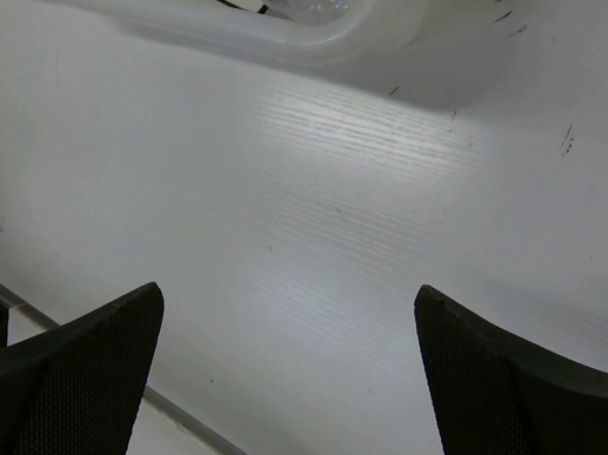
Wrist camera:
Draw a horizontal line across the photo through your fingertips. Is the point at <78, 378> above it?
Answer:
No.
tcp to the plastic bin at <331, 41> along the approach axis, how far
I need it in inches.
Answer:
Looks like 5.0 inches.
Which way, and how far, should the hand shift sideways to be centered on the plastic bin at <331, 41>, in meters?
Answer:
I'd say 0.017 meters to the right.
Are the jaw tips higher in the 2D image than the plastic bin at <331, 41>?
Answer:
No.
